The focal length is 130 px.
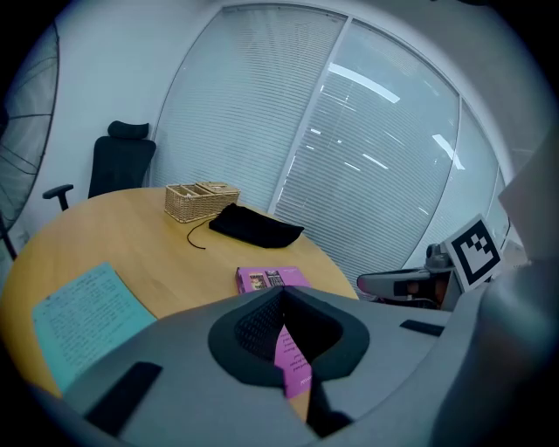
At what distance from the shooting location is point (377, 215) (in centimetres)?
69.1

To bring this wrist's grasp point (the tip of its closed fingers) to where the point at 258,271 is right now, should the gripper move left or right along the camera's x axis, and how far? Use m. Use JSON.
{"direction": "left", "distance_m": 0.055}

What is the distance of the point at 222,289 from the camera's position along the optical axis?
22.9 centimetres

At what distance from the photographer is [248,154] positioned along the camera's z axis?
673 mm

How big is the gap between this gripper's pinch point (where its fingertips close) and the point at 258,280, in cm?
16.2

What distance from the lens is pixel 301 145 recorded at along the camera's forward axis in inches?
25.03

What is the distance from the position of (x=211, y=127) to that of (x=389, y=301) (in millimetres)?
1003

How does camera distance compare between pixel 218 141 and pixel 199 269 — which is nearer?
pixel 199 269

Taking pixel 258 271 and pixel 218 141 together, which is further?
pixel 218 141

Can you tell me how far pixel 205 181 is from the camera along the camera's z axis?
746 millimetres

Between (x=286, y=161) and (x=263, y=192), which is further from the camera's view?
(x=263, y=192)

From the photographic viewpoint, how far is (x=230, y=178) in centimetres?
72.7

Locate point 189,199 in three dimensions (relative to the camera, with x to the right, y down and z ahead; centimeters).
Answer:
(-27.0, -6.9, 34.4)

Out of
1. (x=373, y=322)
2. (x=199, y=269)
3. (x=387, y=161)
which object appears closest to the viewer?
(x=373, y=322)

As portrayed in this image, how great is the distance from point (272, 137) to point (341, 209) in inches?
21.61

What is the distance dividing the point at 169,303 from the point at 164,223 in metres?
0.26

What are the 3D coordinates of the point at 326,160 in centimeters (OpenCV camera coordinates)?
(24.4, -33.2, 64.2)

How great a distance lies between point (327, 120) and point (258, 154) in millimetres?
412

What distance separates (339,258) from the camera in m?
0.81

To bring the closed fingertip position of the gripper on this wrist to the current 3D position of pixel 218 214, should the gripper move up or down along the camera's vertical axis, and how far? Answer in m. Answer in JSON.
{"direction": "up", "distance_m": 0.086}

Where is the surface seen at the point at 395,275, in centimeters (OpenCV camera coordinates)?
(14.2, 6.6, 12.6)

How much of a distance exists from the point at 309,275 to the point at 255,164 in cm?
61.6

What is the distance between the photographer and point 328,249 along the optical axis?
0.80 metres

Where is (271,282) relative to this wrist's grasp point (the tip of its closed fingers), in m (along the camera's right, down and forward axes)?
(-0.026, 0.070, 0.148)

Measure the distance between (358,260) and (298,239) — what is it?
535mm

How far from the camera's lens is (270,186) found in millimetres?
719

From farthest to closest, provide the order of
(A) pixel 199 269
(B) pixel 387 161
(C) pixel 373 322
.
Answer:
(B) pixel 387 161, (A) pixel 199 269, (C) pixel 373 322
